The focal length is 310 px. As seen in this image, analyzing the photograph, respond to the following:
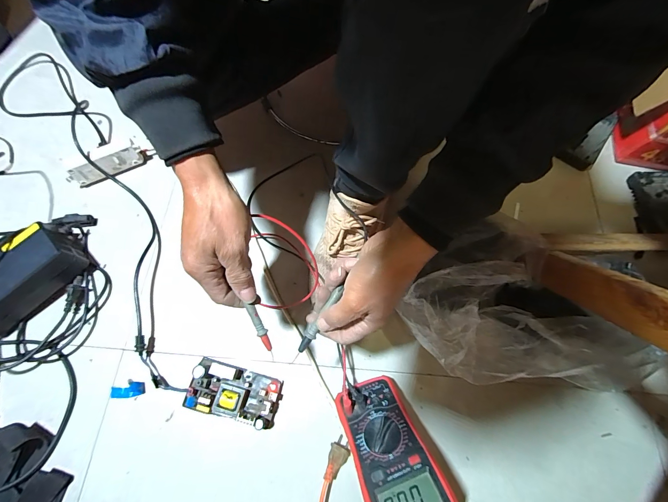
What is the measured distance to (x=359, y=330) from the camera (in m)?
0.325

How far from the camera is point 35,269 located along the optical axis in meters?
0.444

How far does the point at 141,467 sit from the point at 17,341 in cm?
26.9

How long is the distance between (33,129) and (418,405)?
88.6 centimetres

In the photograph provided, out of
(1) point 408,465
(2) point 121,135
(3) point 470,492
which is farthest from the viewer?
(2) point 121,135

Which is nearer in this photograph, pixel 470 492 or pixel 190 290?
pixel 470 492

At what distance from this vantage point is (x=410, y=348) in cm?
48.1

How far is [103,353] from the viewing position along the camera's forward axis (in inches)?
18.24

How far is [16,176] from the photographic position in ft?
1.872

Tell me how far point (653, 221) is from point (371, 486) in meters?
0.656

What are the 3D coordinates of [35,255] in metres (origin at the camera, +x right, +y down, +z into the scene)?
(-0.436, 0.006, 0.447)

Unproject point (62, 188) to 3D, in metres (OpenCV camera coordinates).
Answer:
(-0.499, -0.115, 0.565)

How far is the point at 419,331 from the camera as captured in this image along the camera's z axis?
1.273 ft

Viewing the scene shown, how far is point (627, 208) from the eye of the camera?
57.1cm

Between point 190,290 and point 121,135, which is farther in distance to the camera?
point 121,135

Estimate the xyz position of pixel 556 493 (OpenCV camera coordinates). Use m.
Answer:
(0.302, 0.329, 0.417)

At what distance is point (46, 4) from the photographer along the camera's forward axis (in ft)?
0.764

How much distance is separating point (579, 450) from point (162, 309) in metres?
0.658

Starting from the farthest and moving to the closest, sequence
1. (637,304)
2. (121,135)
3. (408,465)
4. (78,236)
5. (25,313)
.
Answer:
(121,135) → (78,236) → (25,313) → (408,465) → (637,304)

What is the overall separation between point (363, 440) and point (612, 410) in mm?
382

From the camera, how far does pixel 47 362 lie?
0.454 metres

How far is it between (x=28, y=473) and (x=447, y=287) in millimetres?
607

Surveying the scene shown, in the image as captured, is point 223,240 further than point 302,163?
No
